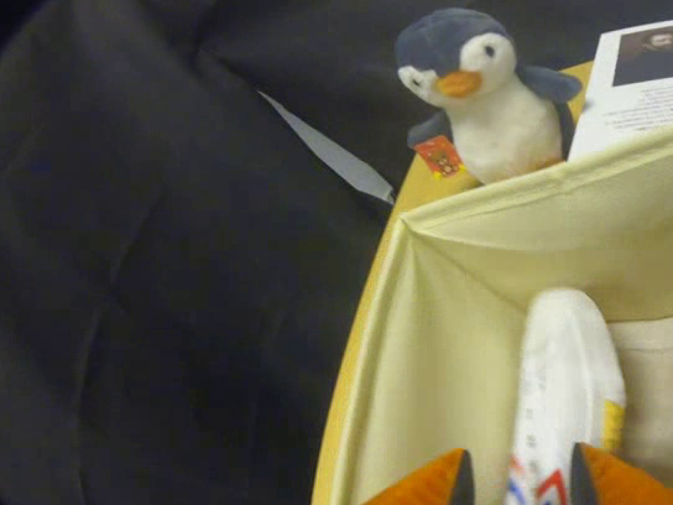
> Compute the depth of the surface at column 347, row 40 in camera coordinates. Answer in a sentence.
Seen from the camera, the surface at column 347, row 40 lies at a depth of 69.3 centimeters.
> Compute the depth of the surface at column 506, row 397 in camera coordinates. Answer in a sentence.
Seen from the camera, the surface at column 506, row 397 lies at a depth of 19.5 centimeters.
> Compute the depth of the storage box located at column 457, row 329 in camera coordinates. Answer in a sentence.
Seen from the camera, the storage box located at column 457, row 329 lies at a depth of 19.8 centimeters.
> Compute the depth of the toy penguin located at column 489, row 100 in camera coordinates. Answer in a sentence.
Seen from the camera, the toy penguin located at column 489, row 100 lies at a depth of 30.2 centimeters.
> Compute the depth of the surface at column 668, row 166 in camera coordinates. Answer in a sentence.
Seen from the camera, the surface at column 668, row 166 lies at a depth of 10.8 centimeters.
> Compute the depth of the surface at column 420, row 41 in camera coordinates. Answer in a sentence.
Seen from the camera, the surface at column 420, row 41 lies at a depth of 28.2 centimeters.
